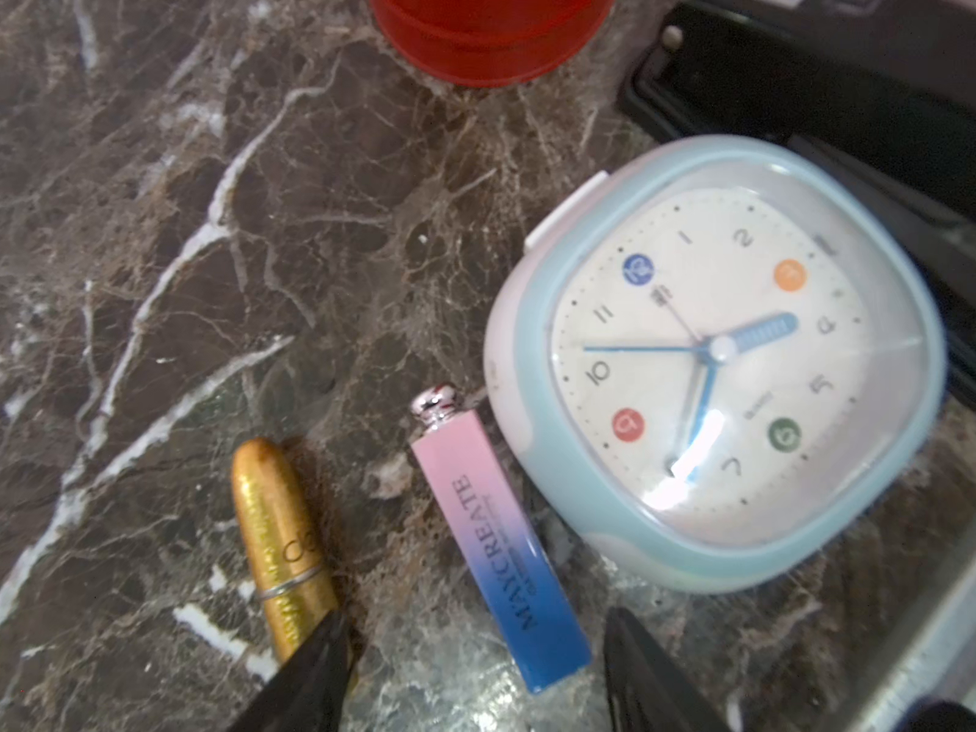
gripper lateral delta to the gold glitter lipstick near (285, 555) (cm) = left by 5.5
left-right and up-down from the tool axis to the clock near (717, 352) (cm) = right by 5.6 and up by 4.8
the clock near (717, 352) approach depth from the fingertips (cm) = 2.6
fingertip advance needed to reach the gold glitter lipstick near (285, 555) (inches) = 0.8
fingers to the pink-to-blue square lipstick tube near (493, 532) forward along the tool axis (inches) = 0.7
